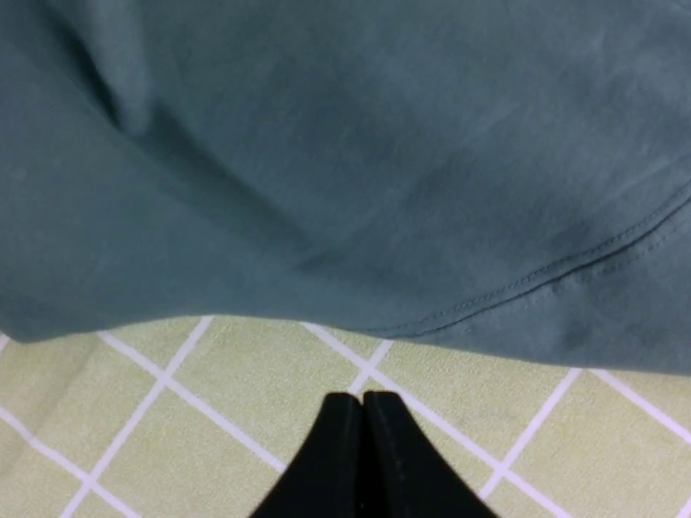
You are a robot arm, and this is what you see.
> the depth at the spot at [592, 262]? Round it.
about 0.18 meters
> depth from camera for the spot at [609, 338]
Round it.
about 0.19 meters
> At what distance from the camera does the spot at [350, 429] appear? Round it.
about 0.10 meters
> distance from camera to the spot at [149, 121]? Round it.
about 0.19 meters
